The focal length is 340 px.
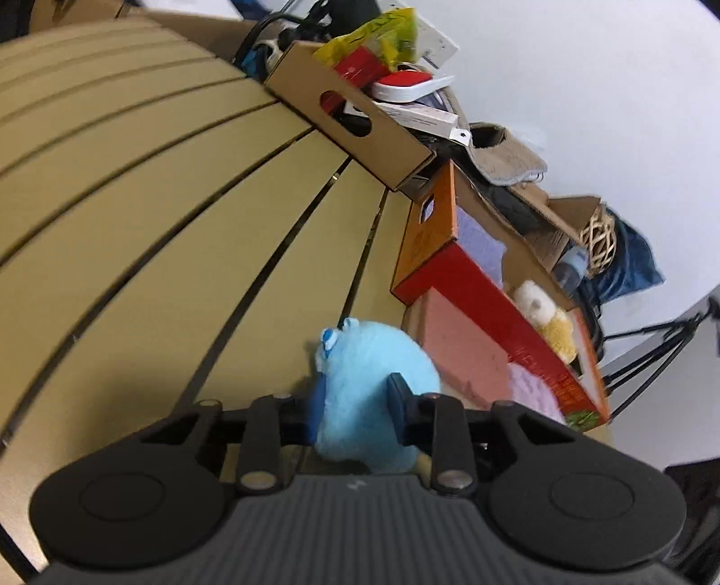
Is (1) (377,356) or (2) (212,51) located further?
(2) (212,51)

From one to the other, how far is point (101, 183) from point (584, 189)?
1.150 meters

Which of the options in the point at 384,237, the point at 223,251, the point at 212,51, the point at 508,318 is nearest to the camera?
the point at 223,251

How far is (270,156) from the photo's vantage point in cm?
28.2

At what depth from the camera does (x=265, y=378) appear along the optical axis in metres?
0.162

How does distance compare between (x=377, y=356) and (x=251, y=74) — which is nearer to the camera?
(x=377, y=356)

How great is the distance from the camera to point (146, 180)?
17.3cm

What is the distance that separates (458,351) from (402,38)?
34.2 cm

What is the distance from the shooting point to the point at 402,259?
0.295 metres

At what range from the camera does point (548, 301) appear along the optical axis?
0.423 meters

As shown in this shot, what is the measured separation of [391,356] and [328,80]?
0.326 meters

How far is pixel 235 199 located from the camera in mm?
217

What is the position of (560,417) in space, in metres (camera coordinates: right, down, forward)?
(0.192, 0.111, 0.264)

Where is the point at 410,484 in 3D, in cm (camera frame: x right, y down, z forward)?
(1.0, 3.6, 5.8)

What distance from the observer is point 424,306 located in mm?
240

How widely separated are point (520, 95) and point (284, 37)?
676 millimetres

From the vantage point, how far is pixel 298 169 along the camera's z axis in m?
0.290

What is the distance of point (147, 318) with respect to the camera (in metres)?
0.136

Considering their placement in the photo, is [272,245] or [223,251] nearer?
[223,251]

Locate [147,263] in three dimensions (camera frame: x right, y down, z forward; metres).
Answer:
(-0.111, -0.020, 0.153)

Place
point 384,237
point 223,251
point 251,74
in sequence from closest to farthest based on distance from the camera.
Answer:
point 223,251, point 384,237, point 251,74

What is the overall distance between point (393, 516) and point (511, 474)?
0.027m

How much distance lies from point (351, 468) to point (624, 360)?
62.01 inches
